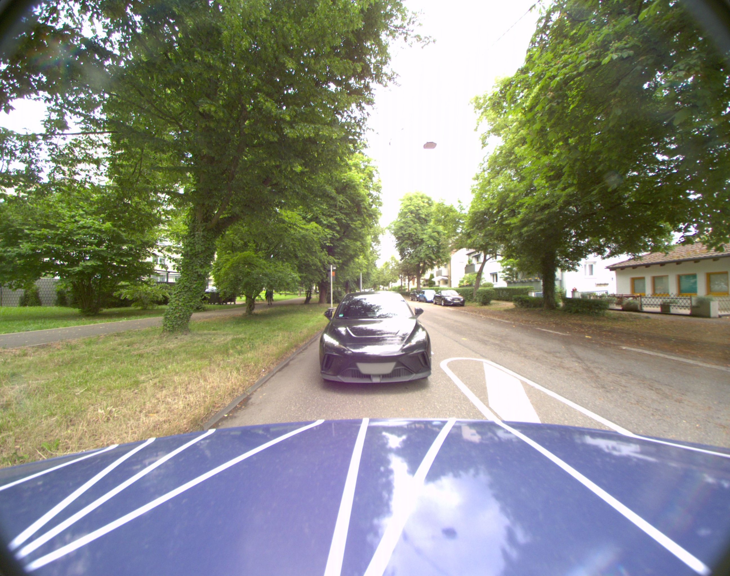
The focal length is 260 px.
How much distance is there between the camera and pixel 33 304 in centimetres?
1625

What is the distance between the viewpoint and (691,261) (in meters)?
13.1

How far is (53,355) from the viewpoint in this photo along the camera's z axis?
19.4ft

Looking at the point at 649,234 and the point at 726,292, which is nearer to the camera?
the point at 649,234

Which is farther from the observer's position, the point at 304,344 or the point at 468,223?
the point at 468,223

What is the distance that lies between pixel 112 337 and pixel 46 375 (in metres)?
4.23

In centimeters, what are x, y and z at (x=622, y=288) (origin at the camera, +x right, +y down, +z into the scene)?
(1694, -14, 1698)

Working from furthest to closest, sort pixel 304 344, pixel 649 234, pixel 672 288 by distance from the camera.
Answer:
pixel 672 288 > pixel 649 234 > pixel 304 344

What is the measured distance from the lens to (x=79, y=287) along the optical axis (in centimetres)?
1292

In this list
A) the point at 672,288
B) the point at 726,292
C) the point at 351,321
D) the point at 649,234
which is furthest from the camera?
the point at 672,288

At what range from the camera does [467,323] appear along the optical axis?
1167 centimetres

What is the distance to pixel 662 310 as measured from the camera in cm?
1249

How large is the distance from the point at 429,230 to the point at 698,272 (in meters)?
24.2

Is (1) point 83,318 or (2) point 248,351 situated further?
(1) point 83,318

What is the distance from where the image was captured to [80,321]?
1149cm

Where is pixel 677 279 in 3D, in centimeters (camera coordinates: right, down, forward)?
(1716, -61, 1416)

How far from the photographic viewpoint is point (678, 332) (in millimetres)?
8614

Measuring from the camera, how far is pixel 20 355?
18.4ft

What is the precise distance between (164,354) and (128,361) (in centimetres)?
58

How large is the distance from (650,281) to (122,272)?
2897cm

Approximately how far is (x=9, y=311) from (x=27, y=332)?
11.3m

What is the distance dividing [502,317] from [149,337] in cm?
1524

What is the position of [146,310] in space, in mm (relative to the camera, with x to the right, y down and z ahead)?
(-14482, 1299, 16906)
